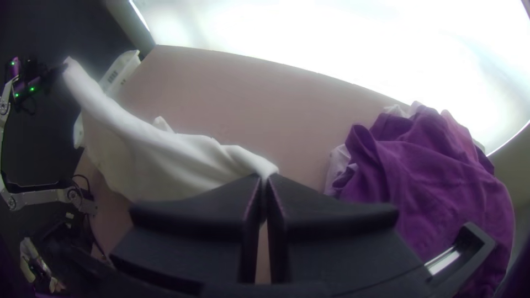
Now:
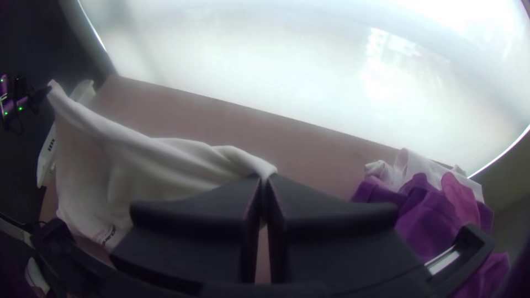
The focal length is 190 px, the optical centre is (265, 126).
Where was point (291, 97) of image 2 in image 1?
[330, 65]
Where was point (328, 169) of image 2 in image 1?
[360, 115]
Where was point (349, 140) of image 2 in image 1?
[377, 96]
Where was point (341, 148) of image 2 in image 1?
[371, 101]
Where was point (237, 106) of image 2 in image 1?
[289, 66]
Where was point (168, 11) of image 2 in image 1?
out of view
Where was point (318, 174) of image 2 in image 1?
[353, 117]
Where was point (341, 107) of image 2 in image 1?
[371, 76]
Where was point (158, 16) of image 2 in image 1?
out of view
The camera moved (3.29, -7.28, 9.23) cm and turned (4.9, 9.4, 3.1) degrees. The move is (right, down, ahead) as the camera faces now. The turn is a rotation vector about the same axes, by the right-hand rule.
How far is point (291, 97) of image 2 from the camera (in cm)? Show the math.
Same point in image 1: (330, 65)
Lens distortion: too large to triangulate
Estimated depth ≈ 50.0 cm
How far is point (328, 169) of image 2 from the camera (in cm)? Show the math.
Same point in image 1: (360, 115)
Lens distortion: too large to triangulate
Estimated depth ≈ 30.3 cm
